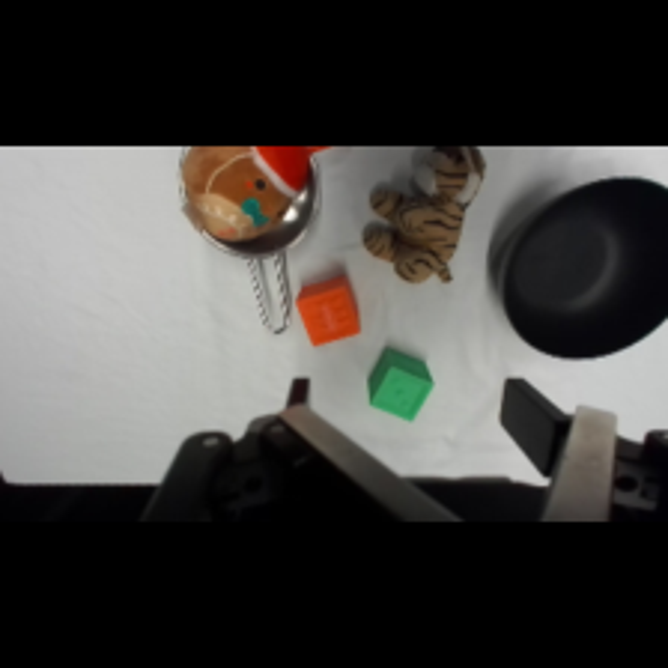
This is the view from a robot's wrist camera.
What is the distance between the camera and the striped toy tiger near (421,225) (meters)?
Roughly 0.327 m from the viewpoint.
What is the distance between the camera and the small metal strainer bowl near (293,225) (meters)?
Roughly 0.362 m from the viewpoint.
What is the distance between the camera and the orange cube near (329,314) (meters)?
Roughly 0.381 m from the viewpoint.
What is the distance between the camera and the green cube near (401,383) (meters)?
Roughly 0.407 m from the viewpoint.
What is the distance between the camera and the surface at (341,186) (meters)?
Roughly 0.381 m from the viewpoint.
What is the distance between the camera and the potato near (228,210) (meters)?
Roughly 0.317 m from the viewpoint.
